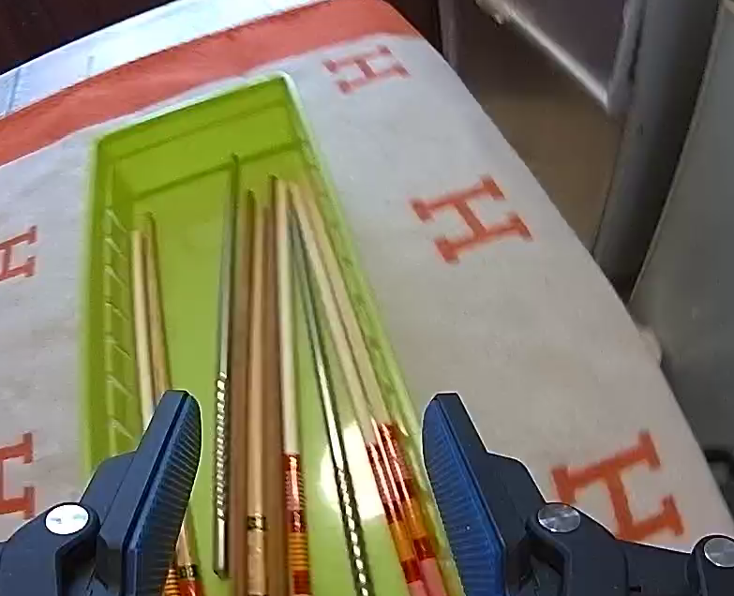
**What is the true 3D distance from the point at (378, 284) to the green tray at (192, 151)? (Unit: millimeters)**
approximately 138 mm

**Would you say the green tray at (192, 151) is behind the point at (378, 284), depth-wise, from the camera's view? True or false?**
true

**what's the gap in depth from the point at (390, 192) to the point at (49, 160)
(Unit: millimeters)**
approximately 65 mm

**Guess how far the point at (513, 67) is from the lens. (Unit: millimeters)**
approximately 883 mm

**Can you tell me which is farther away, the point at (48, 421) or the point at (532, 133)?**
the point at (532, 133)

